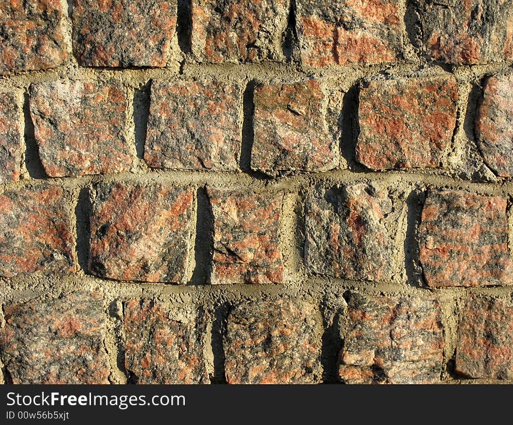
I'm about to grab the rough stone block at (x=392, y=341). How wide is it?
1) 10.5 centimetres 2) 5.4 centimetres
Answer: 1) 10.5 centimetres
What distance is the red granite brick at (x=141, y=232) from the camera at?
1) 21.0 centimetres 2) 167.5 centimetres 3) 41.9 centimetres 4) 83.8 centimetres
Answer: 4) 83.8 centimetres
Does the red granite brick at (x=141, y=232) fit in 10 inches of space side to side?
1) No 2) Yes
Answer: 2) Yes
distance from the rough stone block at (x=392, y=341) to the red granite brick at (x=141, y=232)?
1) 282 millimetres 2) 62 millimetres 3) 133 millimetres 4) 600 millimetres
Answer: 1) 282 millimetres
